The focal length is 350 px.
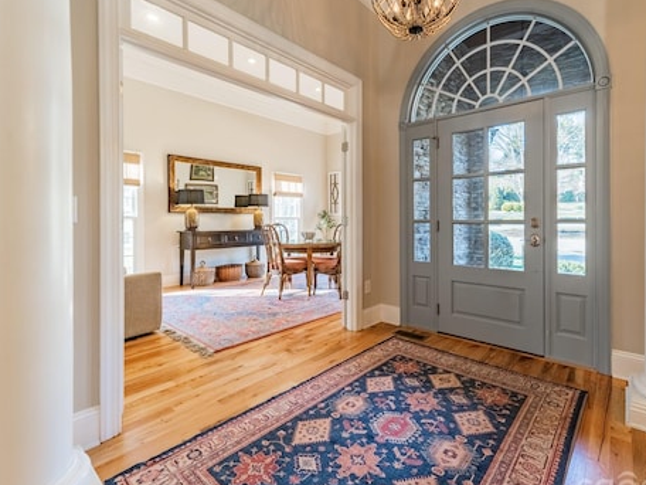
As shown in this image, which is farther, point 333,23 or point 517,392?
point 333,23

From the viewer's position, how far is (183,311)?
171 inches

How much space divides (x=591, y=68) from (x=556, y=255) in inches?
54.0

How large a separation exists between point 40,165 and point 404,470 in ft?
5.77

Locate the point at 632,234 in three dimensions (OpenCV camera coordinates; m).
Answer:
(2.08, -0.05, 2.04)

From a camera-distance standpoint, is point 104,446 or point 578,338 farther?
point 578,338

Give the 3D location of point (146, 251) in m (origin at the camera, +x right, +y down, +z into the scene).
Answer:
(-2.68, 0.12, 5.87)

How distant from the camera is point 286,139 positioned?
7.34m

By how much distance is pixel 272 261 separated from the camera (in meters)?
5.31

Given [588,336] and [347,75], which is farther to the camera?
[347,75]

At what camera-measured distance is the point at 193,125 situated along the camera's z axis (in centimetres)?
610

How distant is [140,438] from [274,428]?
2.13ft

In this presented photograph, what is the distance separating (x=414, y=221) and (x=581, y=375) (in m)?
1.80

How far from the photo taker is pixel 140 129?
5.60 metres

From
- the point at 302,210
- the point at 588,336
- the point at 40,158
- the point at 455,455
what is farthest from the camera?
the point at 302,210

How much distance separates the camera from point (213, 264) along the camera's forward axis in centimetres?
656

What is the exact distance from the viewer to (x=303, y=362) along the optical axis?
2.72 m

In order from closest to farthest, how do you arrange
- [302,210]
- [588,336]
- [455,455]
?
[455,455], [588,336], [302,210]

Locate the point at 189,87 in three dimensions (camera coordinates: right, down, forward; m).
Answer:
(-2.10, -2.52, 5.84)

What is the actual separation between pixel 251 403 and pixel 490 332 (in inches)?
77.1

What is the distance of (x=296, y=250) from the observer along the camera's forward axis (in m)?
4.90

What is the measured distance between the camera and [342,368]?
8.41 feet

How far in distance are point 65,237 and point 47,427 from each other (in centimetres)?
60
